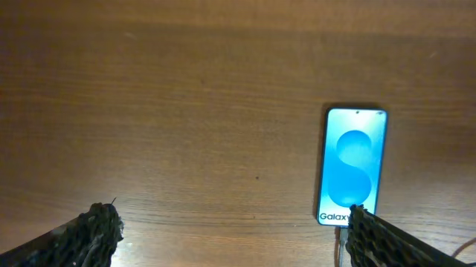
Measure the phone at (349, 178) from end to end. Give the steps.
Actual size ≈ 15.7 cm
Edges: (344, 225), (357, 109)
Size in the image = √((357 - 344)² + (225 - 109)²) = 117 px
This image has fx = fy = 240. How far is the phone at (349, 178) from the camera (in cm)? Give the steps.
Depth = focal length × actual size / size in the image = 240 × 15.7 / 117 = 32.2 cm
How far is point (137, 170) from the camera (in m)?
0.329
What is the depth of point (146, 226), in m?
0.339
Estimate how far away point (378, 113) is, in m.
0.301
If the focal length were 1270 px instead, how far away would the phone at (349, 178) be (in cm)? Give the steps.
Depth = focal length × actual size / size in the image = 1270 × 15.7 / 117 = 170.4 cm
